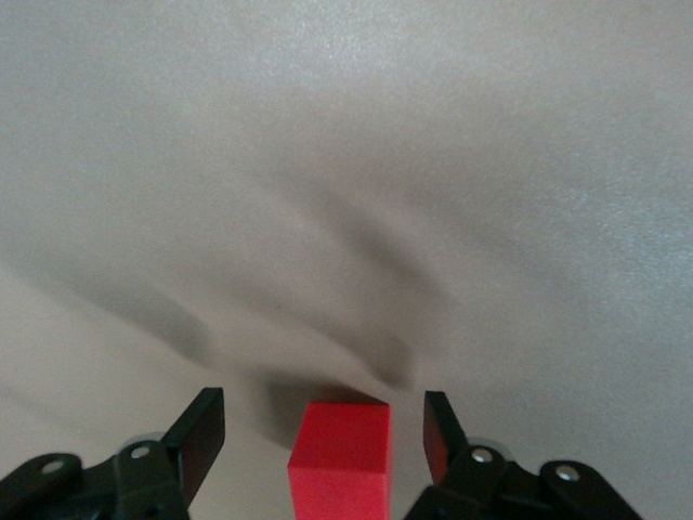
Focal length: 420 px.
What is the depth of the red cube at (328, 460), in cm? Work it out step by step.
Actual size ≈ 3.3 cm
Endpoints: (289, 460), (391, 460)
Size in the image = 391 - 289 = 102 px
Distance = focal length × actual size / size in the image = 420 × 3.3 / 102 = 13.6 cm
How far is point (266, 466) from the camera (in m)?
0.18
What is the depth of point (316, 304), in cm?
14.7
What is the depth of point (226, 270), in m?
0.15
